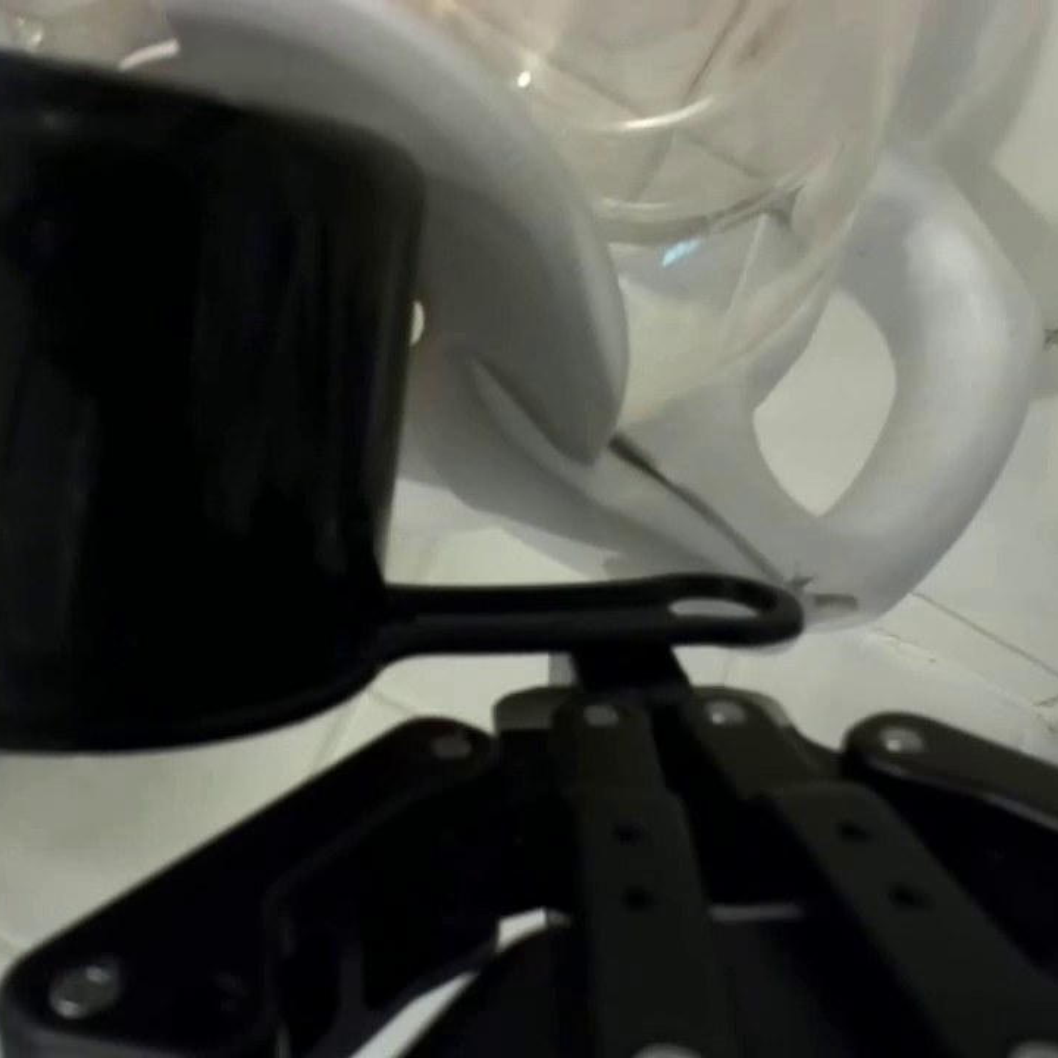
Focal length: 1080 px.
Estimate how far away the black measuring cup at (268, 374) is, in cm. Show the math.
Real size ≈ 6.2 cm
Opposite edges: (253, 733), (280, 115)
Apparent size = √((280 − 253)² + (733 − 115)²) = 619 px
Distance from the camera = focal length × real size ÷ apparent size = 1080 × 6.2 ÷ 619 = 10.8 cm
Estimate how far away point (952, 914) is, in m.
0.086
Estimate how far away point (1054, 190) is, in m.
0.242
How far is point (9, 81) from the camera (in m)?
0.093
